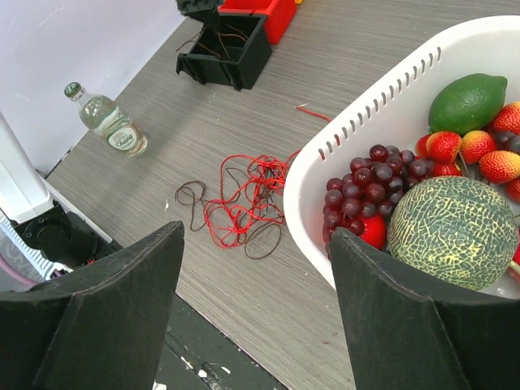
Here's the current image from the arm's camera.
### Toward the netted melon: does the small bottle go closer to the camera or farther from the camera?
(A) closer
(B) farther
(A)

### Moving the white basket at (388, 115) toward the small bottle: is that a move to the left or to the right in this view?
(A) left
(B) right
(A)

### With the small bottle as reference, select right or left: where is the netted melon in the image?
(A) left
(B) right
(B)

